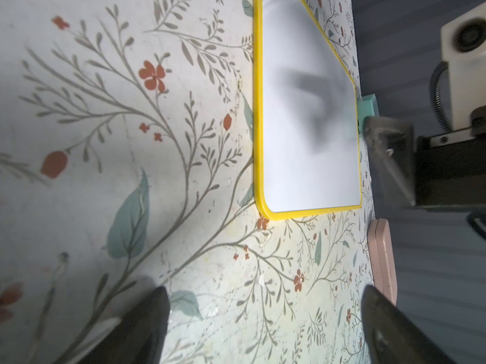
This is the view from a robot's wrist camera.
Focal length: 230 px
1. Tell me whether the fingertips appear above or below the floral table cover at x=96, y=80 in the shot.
In the shot, the fingertips are below the floral table cover at x=96, y=80.
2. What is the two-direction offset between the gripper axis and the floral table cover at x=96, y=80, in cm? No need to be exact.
It's 6 centimetres left and 8 centimetres up.
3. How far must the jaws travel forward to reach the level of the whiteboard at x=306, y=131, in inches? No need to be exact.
The whiteboard at x=306, y=131: 6 inches.
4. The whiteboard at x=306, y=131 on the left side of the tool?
No
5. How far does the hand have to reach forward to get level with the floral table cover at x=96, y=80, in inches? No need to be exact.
1 inch.
